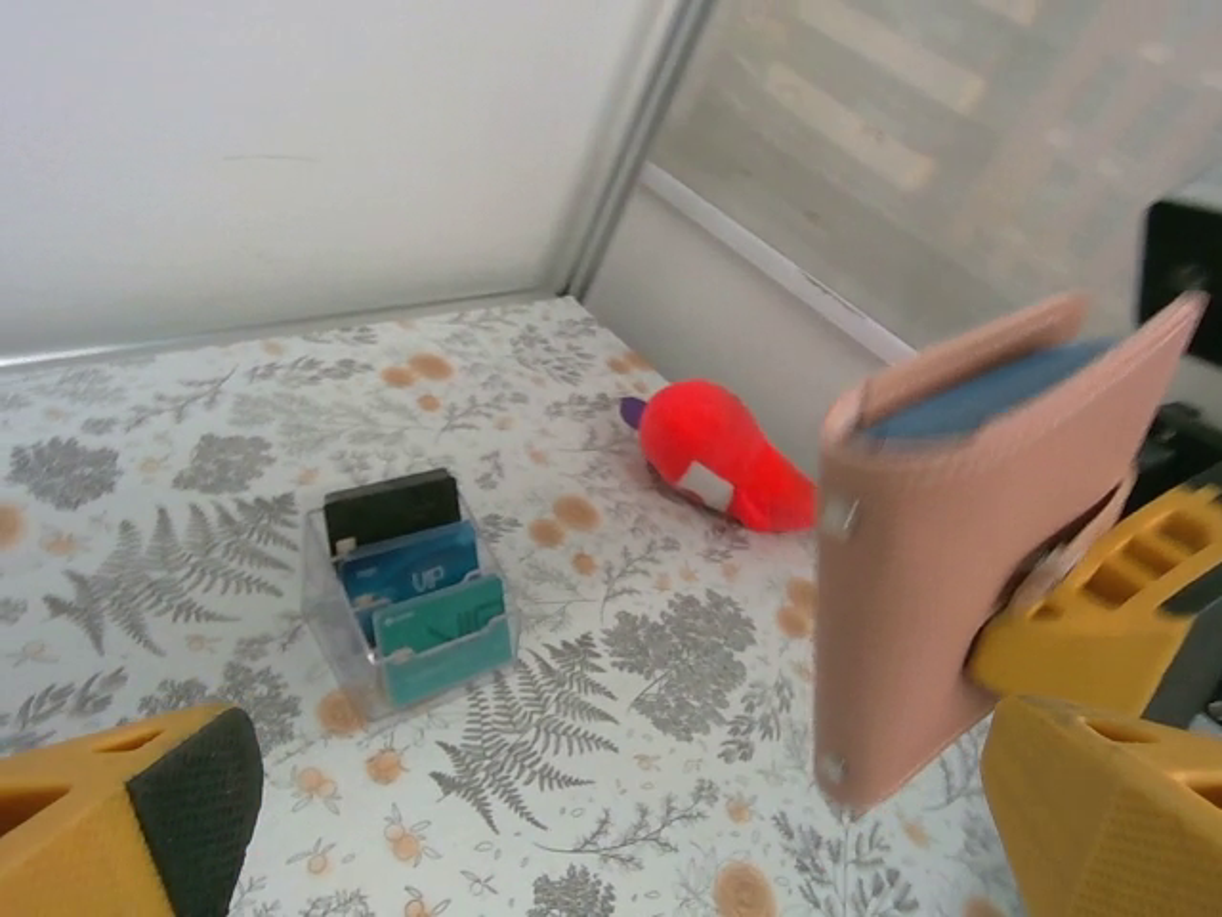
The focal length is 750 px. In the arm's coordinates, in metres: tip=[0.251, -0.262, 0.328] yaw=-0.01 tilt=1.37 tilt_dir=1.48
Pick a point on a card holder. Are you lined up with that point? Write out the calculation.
Card holder: at (443, 639)
Where the gripper would land, going straight down: below the picture
Error right in the picture: about 0.009 m
Error up in the picture: about 0.234 m
Picture right, in the arm's axes = (cos(yaw), sin(yaw)) = (cos(-0.01), sin(-0.01)) = (1.000, -0.010)
Picture up, in the arm's axes = (-sin(yaw), cos(yaw)) = (0.010, 1.000)
Move = error right * picture right + error up * picture up = 0.009 * (1.000, -0.010) + 0.234 * (0.010, 1.000) = (0.011, 0.234) m
Goal = tip + move = (0.251, -0.262) + (0.011, 0.234) = (0.262, -0.028) m
Length of the move = sqrt(0.011^2 + 0.234^2) = 0.234 m
Lined up (within 0.02 m)? 0.234 >= 0.02, so no
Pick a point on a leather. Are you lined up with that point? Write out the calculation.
Leather: at (930, 526)
Where the gripper would land, going straight down: below the picture
Error right in the picture: about 0.049 m
Error up in the picture: about 0.038 m
Picture right, in the arm's axes = (cos(yaw), sin(yaw)) = (cos(-0.01), sin(-0.01)) = (1.000, -0.010)
Picture up, in the arm's axes = (-sin(yaw), cos(yaw)) = (0.010, 1.000)
Move = error right * picture right + error up * picture up = 0.049 * (1.000, -0.010) + 0.038 * (0.010, 1.000) = (0.049, 0.038) m
Goal = tip + move = (0.251, -0.262) + (0.049, 0.038) = (0.300, -0.224) m
Length of the move = sqrt(0.049^2 + 0.038^2) = 0.062 m
Lined up (within 0.02 m)? 0.062 >= 0.02, so no
